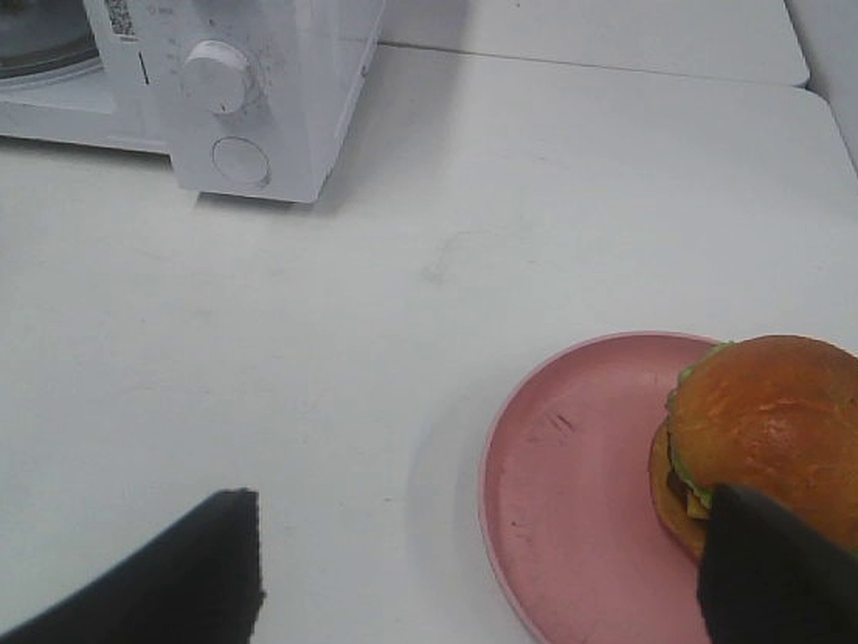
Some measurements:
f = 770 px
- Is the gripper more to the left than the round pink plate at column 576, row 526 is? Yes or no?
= yes
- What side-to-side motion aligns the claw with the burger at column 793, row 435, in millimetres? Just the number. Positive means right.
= 133
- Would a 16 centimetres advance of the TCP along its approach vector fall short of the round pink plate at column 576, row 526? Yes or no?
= yes
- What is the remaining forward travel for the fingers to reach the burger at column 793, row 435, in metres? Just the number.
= 0.185
